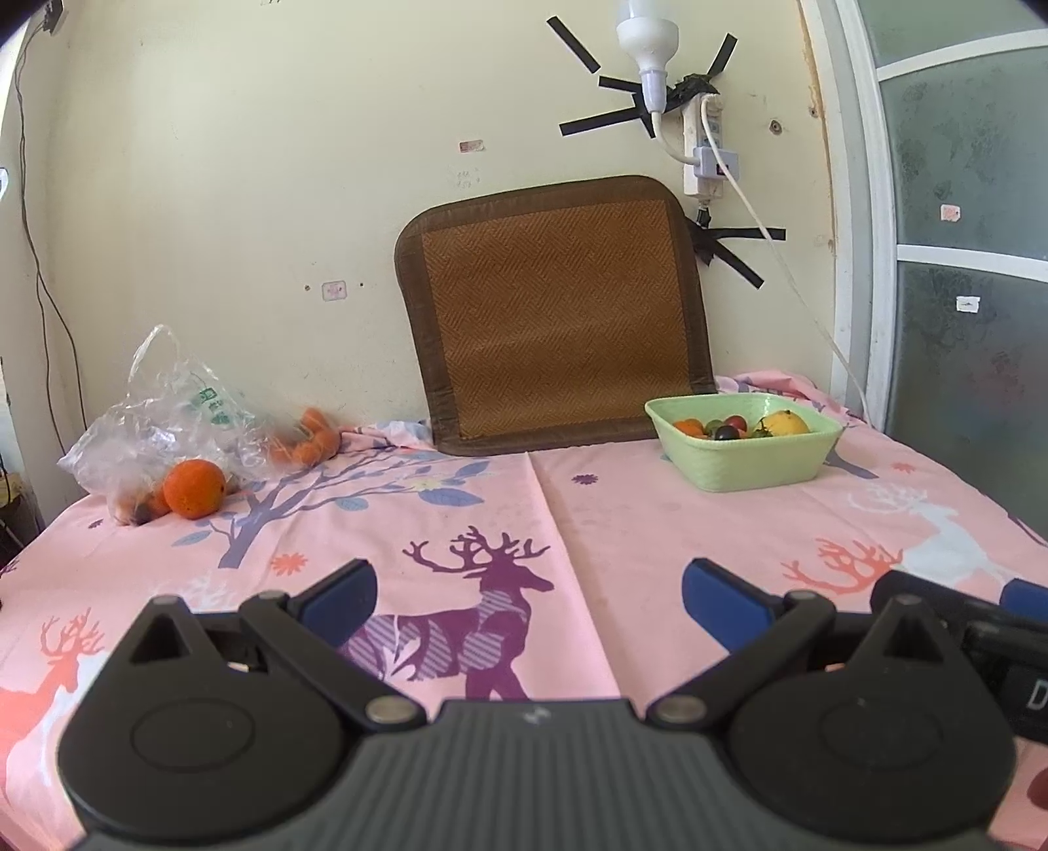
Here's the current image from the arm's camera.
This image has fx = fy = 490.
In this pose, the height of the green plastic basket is 5.2 cm.
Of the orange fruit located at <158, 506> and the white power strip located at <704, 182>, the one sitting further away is the white power strip.
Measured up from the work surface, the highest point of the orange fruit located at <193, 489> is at 5.6 cm.
